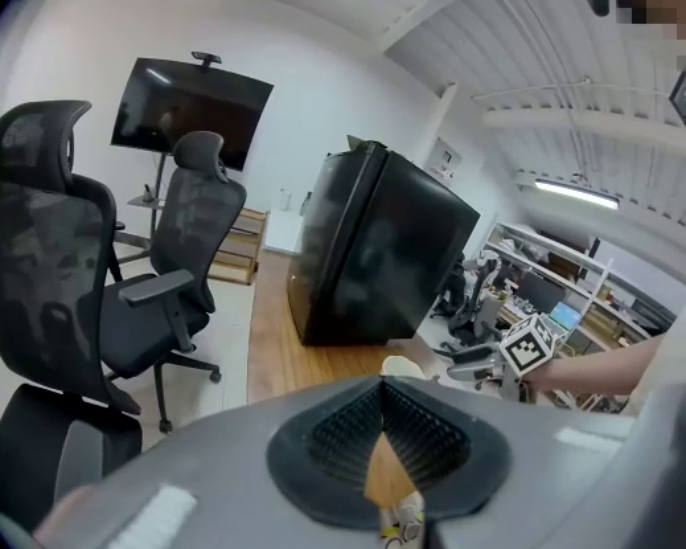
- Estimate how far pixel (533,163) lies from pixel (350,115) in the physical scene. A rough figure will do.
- approximately 2937 millimeters
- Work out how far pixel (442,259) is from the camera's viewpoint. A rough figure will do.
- approximately 507 millimeters
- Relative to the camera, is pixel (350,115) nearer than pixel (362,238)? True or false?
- false
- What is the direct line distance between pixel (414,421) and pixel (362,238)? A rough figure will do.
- approximately 357 millimeters
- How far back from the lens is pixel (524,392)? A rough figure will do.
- approximately 219 millimeters
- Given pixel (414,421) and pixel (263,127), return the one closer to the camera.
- pixel (414,421)
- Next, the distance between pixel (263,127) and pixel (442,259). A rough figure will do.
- approximately 1927 millimeters
